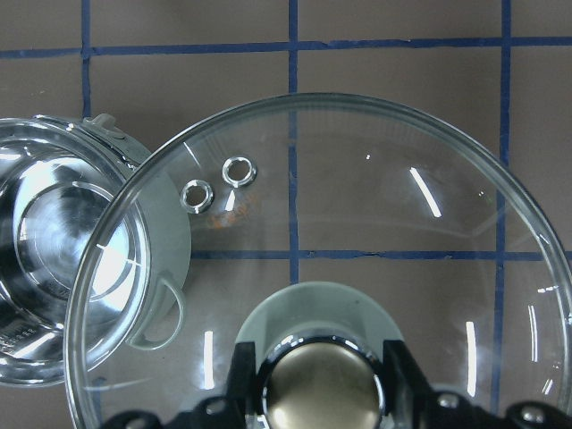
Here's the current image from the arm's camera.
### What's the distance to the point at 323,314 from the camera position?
157 millimeters

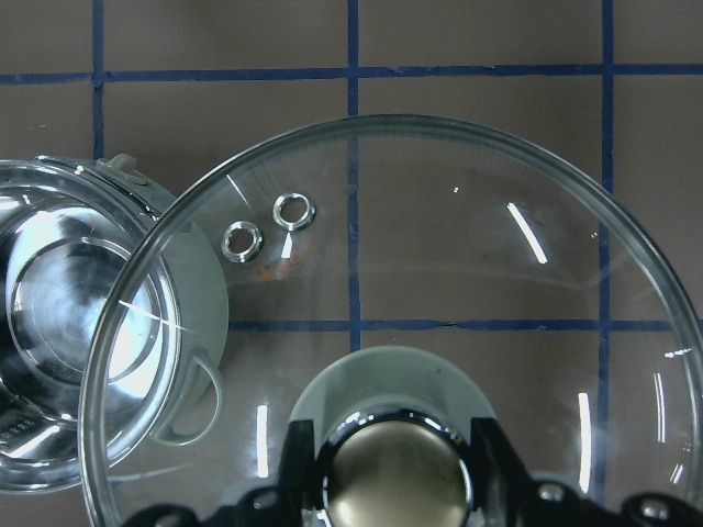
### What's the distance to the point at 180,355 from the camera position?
358 millimeters

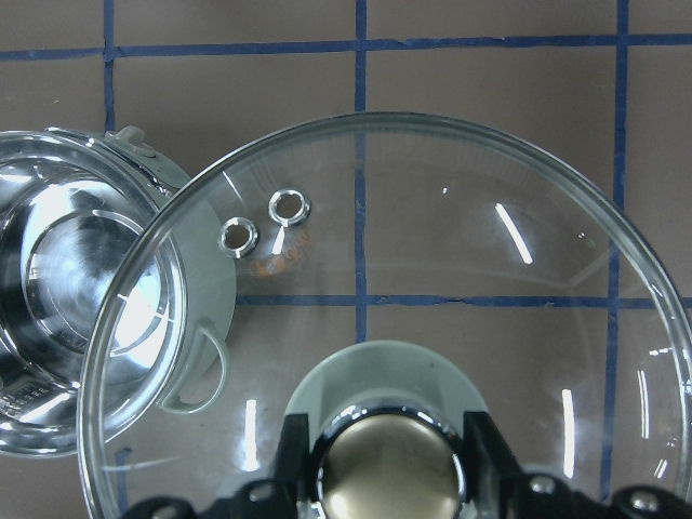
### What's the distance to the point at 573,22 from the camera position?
448 millimeters

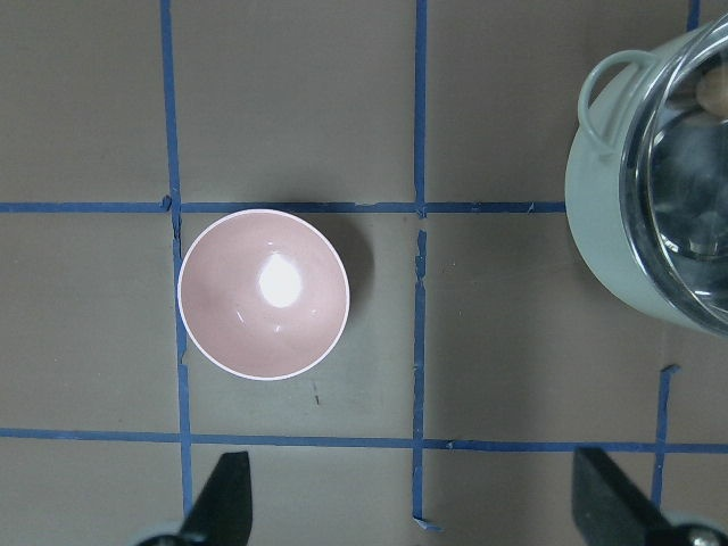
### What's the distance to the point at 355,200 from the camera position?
506 millimeters

